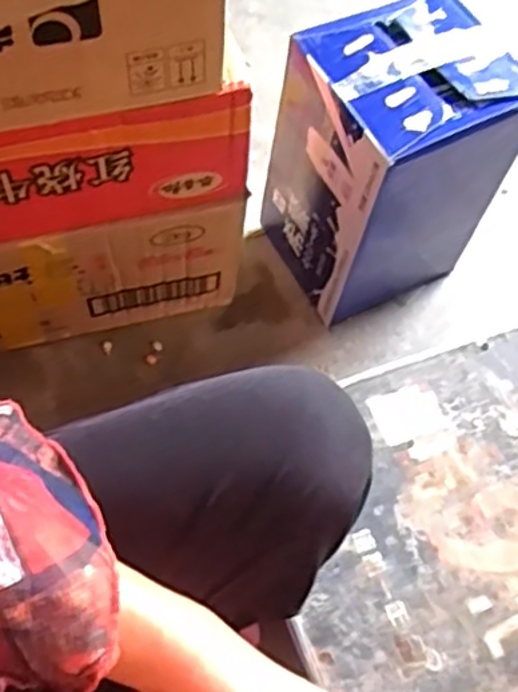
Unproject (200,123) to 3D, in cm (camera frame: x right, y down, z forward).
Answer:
(-5.0, -19.0, 64.6)

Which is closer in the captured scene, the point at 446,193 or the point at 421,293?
the point at 446,193

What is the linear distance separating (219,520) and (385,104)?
0.427 meters

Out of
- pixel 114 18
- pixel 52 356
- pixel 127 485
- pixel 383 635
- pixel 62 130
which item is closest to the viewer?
pixel 127 485

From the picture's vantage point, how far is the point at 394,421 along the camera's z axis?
0.769 m

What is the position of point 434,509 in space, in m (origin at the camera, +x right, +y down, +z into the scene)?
(0.162, 0.151, 0.734)

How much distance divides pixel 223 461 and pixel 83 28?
327 millimetres

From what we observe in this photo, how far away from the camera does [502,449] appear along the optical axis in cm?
76.5

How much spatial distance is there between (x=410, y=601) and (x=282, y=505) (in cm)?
33.1

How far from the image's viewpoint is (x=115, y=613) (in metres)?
0.353

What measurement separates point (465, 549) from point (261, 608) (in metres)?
0.320

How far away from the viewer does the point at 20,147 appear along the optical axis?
0.608m

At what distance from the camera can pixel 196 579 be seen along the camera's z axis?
41.2cm

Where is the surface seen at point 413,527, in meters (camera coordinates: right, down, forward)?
(0.141, 0.165, 0.724)

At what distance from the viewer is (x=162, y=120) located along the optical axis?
0.631m

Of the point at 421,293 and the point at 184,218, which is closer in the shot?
the point at 184,218

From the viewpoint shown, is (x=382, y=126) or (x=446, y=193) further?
(x=446, y=193)

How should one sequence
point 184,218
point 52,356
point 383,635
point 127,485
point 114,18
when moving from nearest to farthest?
point 127,485 → point 114,18 → point 383,635 → point 184,218 → point 52,356

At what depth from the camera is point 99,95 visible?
1.918 ft

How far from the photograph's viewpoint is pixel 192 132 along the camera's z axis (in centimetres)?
65.4

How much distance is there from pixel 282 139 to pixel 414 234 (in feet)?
0.585

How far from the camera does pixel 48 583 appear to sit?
33.9 centimetres

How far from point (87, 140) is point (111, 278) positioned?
20.3cm
